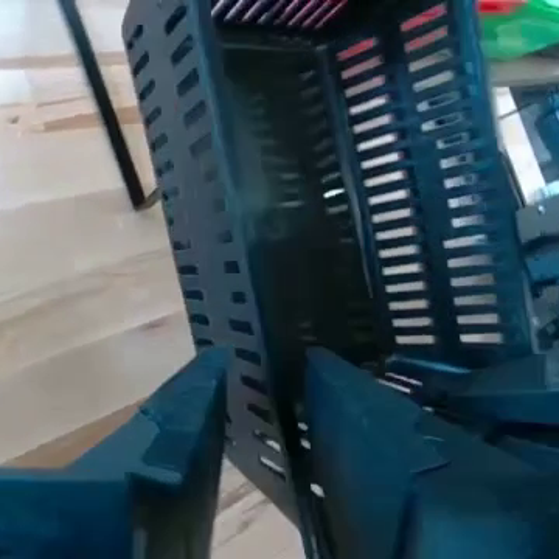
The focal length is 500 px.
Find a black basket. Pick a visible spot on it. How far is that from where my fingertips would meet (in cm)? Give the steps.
Where the fingertips would meet: at (273, 372), depth ≈ 11.0 cm
Black basket: at (339, 201), depth ≈ 21.8 cm
Ahead = object depth - fingertip depth = 21.8 - 11.0 = 10.8 cm
Right of the fingertips ≈ 3.8 cm
Down from the fingertips ≈ -5.5 cm
Straight-line distance = √(ahead² + right² + down²) = √(10.8² + 3.8² + (-5.5)²) = 12.7 cm
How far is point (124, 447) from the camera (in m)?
0.063
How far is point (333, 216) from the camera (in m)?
0.217
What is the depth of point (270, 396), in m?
0.125
